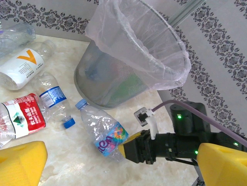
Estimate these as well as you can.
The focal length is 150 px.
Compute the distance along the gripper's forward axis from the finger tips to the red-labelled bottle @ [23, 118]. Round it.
0.20 m.

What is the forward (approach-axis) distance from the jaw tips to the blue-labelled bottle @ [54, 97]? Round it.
0.27 m.

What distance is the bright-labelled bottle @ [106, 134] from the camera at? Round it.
0.40 m.

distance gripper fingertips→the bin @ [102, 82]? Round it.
0.34 m.

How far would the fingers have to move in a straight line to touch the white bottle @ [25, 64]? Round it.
0.38 m.

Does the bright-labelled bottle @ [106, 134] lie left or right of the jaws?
Left.

